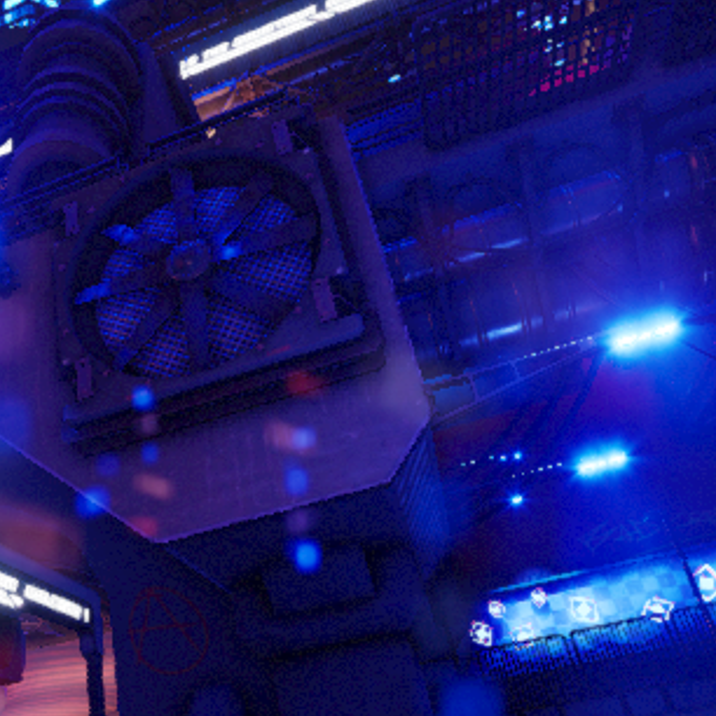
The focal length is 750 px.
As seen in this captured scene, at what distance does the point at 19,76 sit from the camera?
792 inches

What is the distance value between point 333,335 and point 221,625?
728 centimetres

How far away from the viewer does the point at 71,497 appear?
51.1 ft

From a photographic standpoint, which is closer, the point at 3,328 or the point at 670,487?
the point at 3,328

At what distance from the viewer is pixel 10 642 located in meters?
7.81

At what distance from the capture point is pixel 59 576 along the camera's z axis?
9.69 meters

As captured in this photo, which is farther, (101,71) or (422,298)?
(101,71)

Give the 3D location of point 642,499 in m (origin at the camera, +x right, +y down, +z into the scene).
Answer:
(10.09, 5.40, 29.59)

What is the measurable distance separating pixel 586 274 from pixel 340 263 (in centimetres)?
480

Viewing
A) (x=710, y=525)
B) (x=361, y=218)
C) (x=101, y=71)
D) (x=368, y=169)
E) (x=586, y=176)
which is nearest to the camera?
(x=361, y=218)

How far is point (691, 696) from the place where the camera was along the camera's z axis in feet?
64.8

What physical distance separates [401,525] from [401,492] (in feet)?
3.12

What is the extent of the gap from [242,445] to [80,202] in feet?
15.4

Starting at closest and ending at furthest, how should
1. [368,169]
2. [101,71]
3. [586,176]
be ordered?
1. [368,169]
2. [586,176]
3. [101,71]

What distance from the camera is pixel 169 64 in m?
26.2

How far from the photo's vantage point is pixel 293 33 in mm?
43125

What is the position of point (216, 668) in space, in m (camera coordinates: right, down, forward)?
(-2.67, 5.85, 13.28)

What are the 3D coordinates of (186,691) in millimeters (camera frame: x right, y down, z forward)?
(-3235, 6297, 13121)

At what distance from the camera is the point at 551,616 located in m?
27.2

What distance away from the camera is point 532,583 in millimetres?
27707

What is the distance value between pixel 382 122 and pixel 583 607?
26314 millimetres

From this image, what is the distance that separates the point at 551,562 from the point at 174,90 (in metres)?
21.4

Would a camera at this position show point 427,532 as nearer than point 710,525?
Yes
